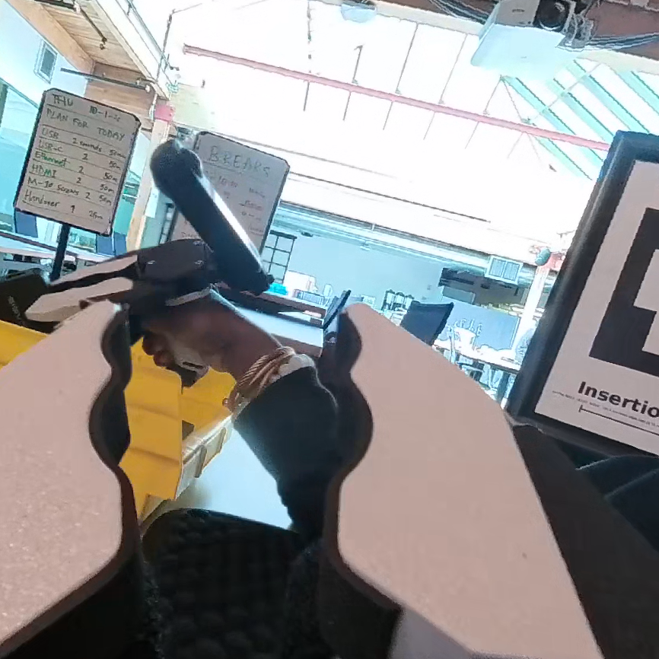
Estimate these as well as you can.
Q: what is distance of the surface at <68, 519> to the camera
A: about 7.1 centimetres
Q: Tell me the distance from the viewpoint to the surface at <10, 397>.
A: about 9.0 centimetres
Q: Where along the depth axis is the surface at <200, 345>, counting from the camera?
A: about 46.1 centimetres
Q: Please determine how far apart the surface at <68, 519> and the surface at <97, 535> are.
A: about 0.5 centimetres
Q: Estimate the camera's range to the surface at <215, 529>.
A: about 35.0 centimetres
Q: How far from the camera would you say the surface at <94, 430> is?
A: about 8.6 centimetres
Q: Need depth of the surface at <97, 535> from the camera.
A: about 7.0 centimetres
